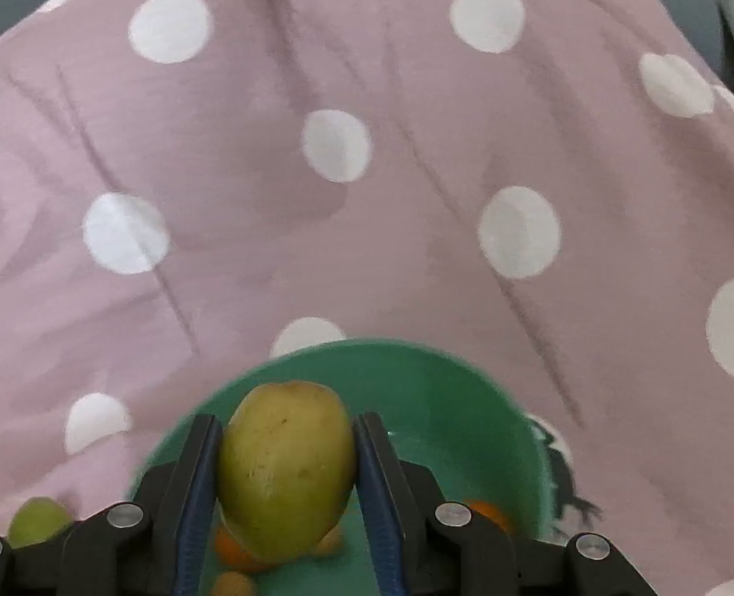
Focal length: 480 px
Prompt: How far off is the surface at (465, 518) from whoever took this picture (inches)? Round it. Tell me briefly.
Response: The range from the camera to the surface at (465, 518) is 3 inches.

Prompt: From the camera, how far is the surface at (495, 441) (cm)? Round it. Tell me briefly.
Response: The surface at (495, 441) lies at roughly 22 centimeters from the camera.

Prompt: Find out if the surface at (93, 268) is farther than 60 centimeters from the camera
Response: no

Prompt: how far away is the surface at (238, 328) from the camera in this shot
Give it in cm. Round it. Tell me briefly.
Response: The z-distance from the camera to the surface at (238, 328) is 40 centimeters.

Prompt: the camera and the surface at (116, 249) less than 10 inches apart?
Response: no

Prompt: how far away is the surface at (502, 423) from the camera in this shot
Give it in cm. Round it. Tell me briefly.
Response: From where the picture was taken, the surface at (502, 423) is about 21 centimeters away.

